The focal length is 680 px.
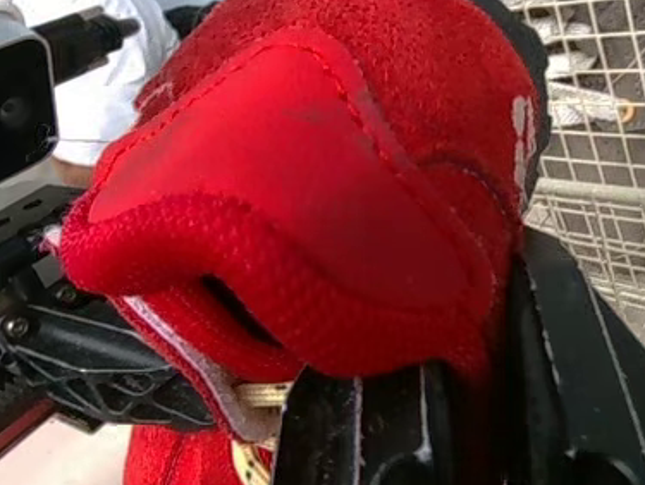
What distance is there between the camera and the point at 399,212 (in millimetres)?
62

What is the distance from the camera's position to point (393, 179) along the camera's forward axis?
6.2 cm

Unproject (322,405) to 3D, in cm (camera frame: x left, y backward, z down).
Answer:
(0.0, -6.1, 1.4)

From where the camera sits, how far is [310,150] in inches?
2.37

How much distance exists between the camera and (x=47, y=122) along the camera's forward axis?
18.3 centimetres

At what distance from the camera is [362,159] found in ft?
0.201

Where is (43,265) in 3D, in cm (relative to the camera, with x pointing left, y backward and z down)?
(6.8, -17.3, 0.5)

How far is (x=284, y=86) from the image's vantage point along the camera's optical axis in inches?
2.49

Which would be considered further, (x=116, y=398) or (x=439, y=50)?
(x=116, y=398)

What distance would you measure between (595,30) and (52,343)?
6.79 inches

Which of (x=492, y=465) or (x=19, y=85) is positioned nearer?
(x=492, y=465)

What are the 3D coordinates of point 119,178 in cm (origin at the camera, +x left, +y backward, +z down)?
(1.9, -6.4, -0.6)

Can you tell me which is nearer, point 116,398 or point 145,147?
point 145,147

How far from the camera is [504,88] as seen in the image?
80 millimetres

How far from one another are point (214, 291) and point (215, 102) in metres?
0.018

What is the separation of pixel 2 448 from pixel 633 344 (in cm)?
13.4

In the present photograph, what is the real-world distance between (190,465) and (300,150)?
0.088 metres

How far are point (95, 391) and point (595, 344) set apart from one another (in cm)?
11.3

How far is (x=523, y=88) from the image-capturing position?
3.31 inches

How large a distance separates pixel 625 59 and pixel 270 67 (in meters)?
0.180

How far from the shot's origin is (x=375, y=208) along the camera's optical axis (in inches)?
2.39
